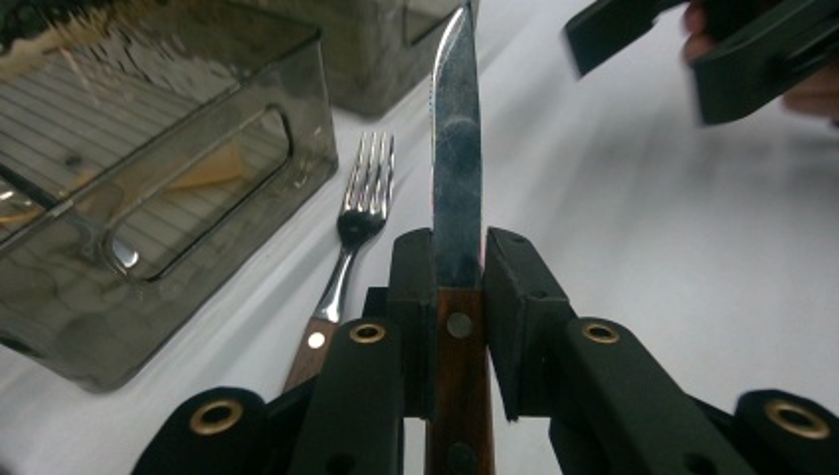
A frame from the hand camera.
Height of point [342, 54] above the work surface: 1.6 inches
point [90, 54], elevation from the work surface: 0.0 inches
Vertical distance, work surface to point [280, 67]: 2.9 inches
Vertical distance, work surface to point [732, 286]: 0.0 inches
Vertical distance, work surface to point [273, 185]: 1.1 inches
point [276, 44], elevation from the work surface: 2.4 inches
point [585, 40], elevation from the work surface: 3.0 inches
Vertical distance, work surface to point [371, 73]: 1.2 inches
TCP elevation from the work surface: 2.8 inches
